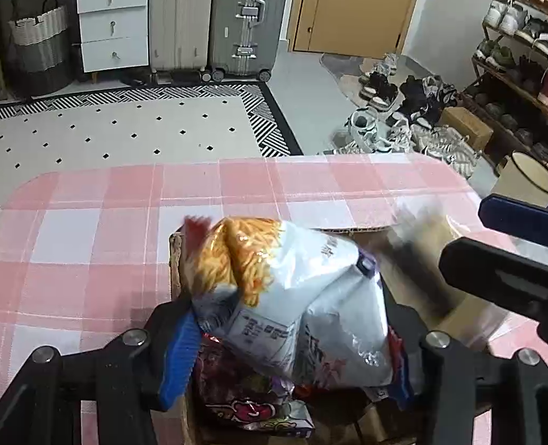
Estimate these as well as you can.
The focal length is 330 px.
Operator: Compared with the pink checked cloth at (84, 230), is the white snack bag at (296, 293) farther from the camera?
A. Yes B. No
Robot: B.
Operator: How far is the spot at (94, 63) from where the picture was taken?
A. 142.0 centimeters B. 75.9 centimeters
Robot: A.
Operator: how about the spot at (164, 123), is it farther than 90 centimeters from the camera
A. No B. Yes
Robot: B.
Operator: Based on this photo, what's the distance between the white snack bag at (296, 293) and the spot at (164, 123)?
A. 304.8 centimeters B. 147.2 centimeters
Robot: B.
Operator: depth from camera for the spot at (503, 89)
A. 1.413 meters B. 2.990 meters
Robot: A.
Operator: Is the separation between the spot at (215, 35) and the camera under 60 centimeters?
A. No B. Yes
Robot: A.
